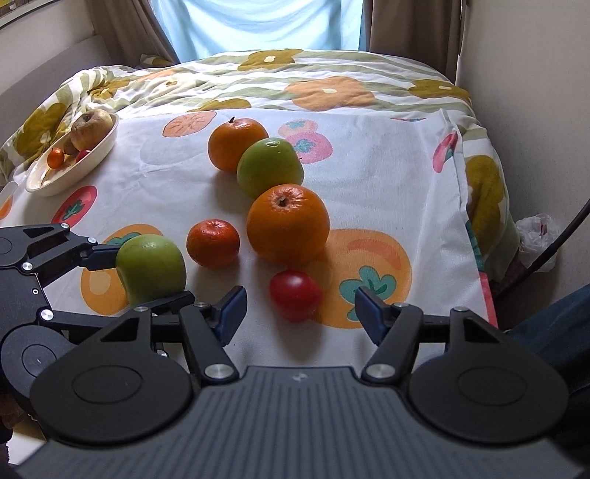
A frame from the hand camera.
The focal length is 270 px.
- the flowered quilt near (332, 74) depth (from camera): 0.904 meters
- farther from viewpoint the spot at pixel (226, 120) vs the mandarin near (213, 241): the spot at pixel (226, 120)
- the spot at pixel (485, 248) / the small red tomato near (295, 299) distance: 0.516 meters
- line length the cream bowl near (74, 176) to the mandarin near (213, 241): 0.279 meters
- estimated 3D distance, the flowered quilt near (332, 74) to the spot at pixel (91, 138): 0.858 meters
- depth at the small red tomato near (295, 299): 0.161 meters
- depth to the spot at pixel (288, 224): 0.174 meters
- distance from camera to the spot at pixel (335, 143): 0.299 meters
